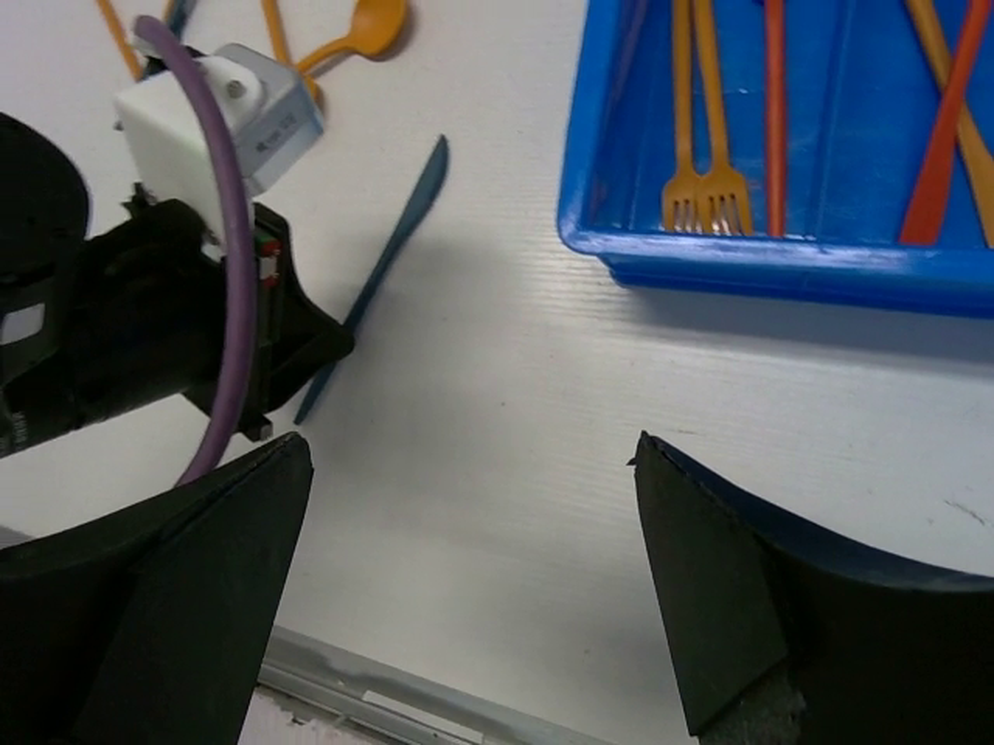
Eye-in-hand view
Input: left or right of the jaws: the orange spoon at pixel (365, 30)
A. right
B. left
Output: B
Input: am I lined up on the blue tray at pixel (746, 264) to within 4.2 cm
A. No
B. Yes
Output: A
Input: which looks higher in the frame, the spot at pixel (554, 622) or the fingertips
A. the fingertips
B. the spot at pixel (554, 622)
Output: A
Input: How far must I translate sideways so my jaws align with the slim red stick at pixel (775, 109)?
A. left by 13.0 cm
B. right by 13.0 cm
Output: B
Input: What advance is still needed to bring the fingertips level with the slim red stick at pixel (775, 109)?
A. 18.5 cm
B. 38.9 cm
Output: A
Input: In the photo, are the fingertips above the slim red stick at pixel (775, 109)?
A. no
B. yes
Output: A
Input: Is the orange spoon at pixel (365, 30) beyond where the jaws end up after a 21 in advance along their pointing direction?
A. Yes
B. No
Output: B
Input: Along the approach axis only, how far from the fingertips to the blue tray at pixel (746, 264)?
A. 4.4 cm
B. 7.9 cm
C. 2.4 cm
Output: B
